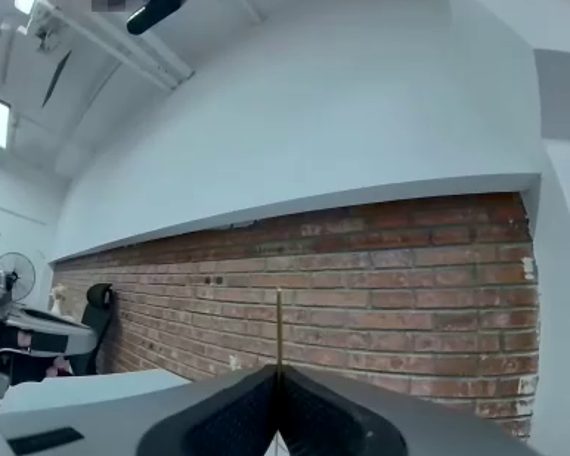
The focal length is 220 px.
Estimate the distance from the camera to the spot at <344, 121>. (Unit: centimeters) A rough figure will do. Spell it out.

sixty-seven centimetres

What distance is the spot at <179, 163> from the camera at (centimeters)? A rough figure will do. Spell it out.

one hundred eight centimetres

Between the spot at <303, 365> and the spot at <468, 359>, which is nearer the lens?

the spot at <468, 359>

What's the camera depth reading for the spot at <136, 152> (centimeters)? A rough figure will do. Spell it out.

one hundred fifty-two centimetres

Is the spot at <95, 179> more in the foreground than the spot at <146, 115>? (yes/no)

no

Based on this photo, what's the distance between the spot at <146, 115> and the spot at <303, 365> (centimeters)? A rough figure will do. Spell it out.

two hundred twenty-six centimetres

